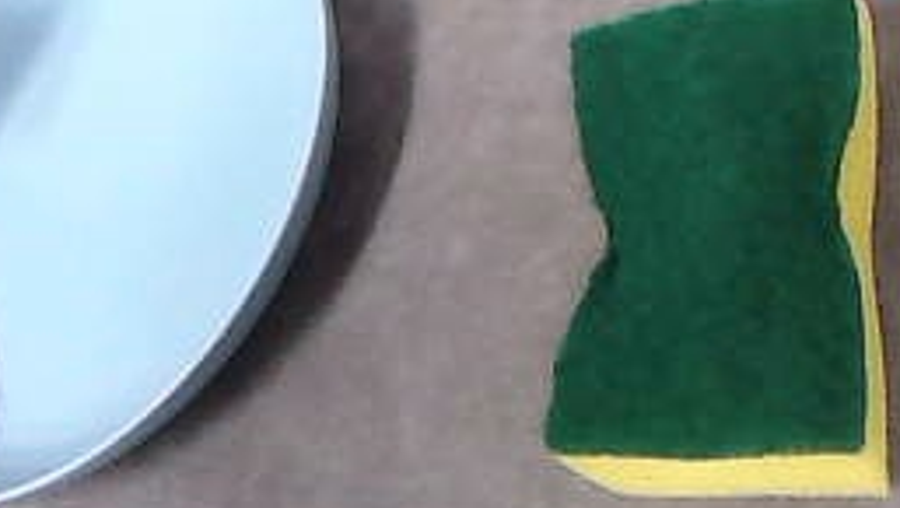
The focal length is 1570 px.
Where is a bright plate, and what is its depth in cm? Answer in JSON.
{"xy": [110, 61], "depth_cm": 48.1}
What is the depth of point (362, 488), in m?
0.376
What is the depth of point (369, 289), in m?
0.400
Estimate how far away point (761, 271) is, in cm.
31.3
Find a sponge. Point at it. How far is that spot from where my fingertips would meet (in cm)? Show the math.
Where the fingertips would meet: at (481, 352), depth ≈ 13.4 cm
Sponge: at (723, 348), depth ≈ 30.8 cm
Ahead = object depth - fingertip depth = 30.8 - 13.4 = 17.4 cm
Right of the fingertips ≈ 4.7 cm
Down from the fingertips ≈ 3.3 cm
Straight-line distance = √(ahead² + right² + down²) = √(17.4² + 4.7² + 3.3²) = 18.3 cm
